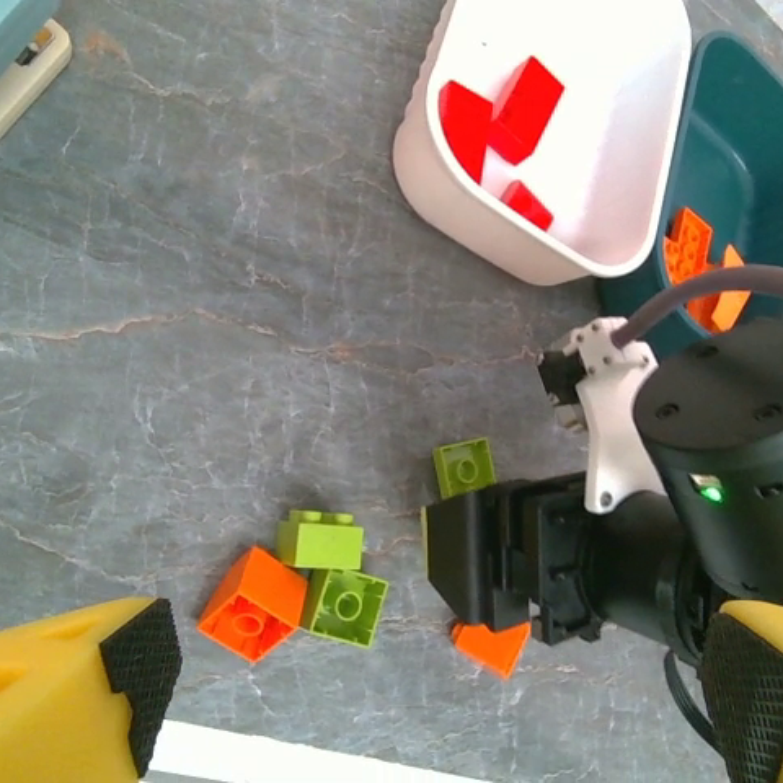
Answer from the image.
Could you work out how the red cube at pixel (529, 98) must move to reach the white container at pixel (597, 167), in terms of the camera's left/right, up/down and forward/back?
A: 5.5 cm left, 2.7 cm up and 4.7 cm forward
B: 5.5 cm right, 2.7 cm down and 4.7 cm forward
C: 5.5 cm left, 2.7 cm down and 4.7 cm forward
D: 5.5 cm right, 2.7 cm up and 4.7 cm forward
B
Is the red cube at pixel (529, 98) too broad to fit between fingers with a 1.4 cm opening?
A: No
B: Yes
B
